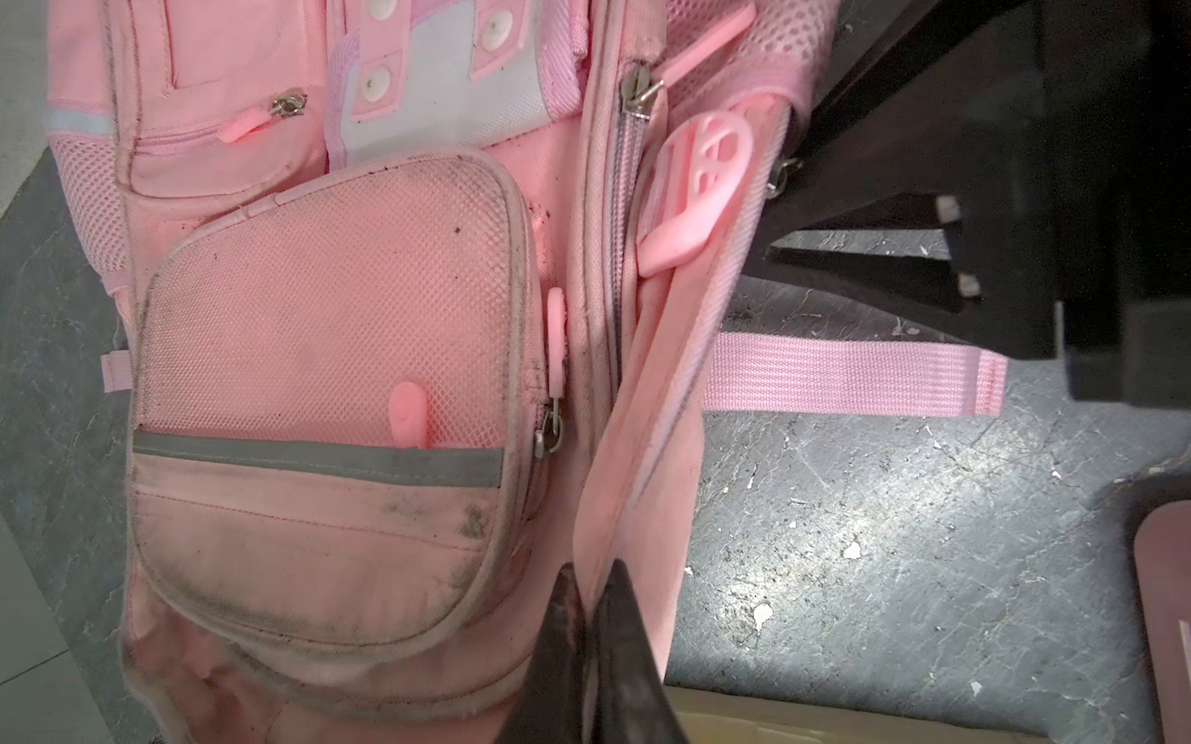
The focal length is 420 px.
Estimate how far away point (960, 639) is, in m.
0.183
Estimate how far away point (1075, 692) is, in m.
0.174
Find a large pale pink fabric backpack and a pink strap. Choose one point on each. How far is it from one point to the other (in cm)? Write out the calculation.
Large pale pink fabric backpack: at (345, 177), depth ≈ 14.6 cm
Pink strap: at (771, 373), depth ≈ 16.9 cm
Gap across the image ≈ 17.2 cm
Depth gap = 16.9 - 14.6 = 2.3 cm
Total distance = sqrt(gap across the image^2 + depth gap^2) = sqrt(17.2^2 + 2.3^2) = 17.4 cm
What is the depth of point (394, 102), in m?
0.149
